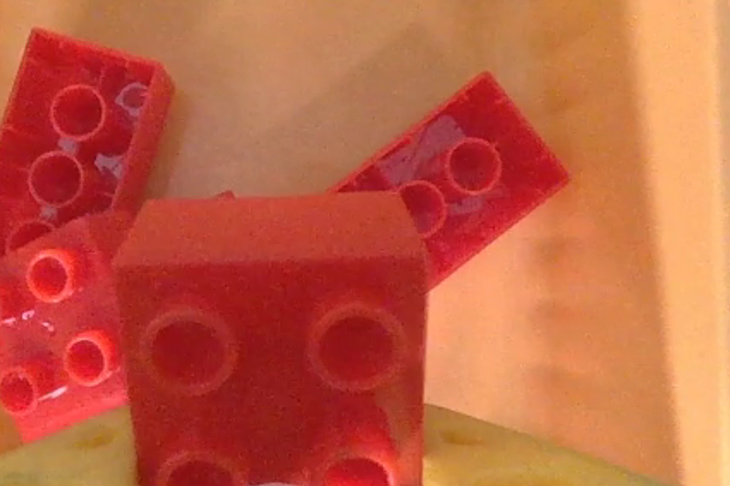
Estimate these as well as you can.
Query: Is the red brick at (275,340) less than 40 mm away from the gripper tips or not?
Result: yep
